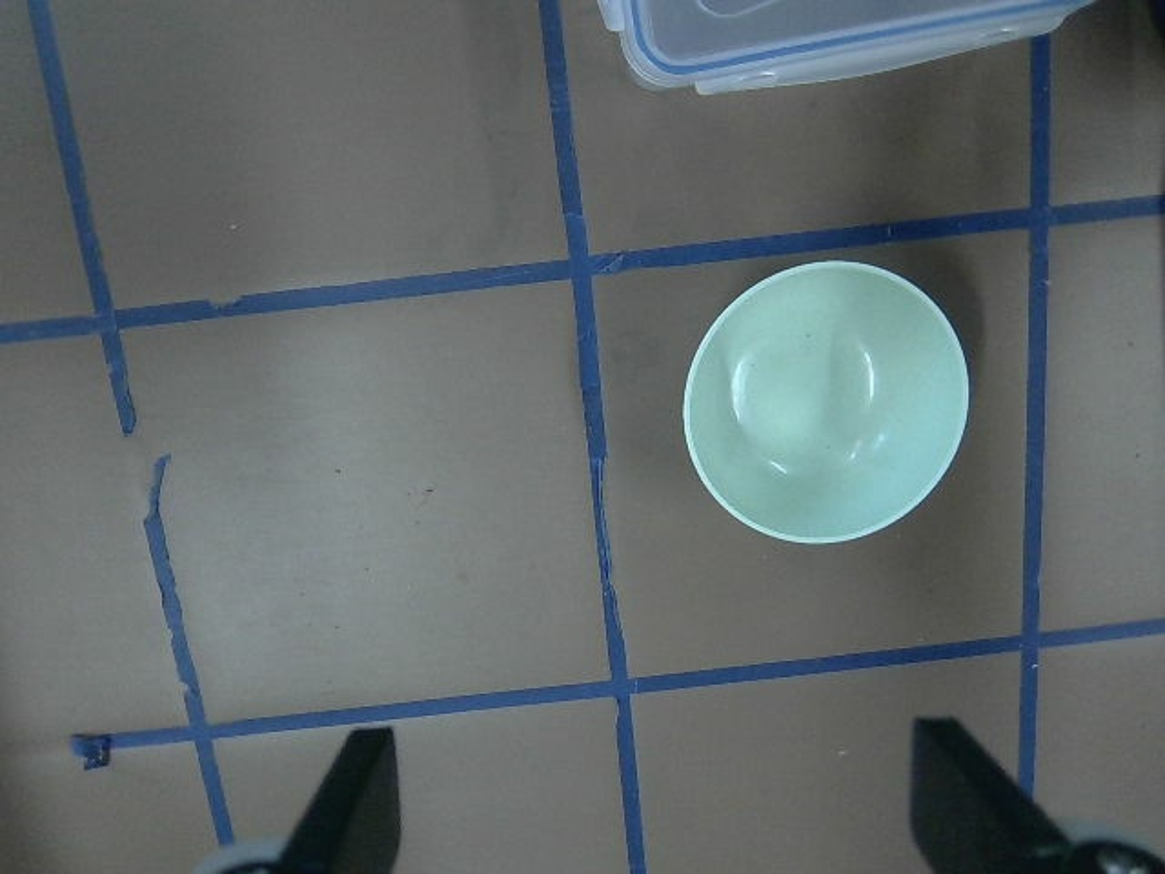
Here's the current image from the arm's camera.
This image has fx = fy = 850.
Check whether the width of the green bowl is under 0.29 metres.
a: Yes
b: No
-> a: Yes
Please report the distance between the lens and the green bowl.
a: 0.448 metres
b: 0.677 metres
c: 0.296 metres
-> a: 0.448 metres
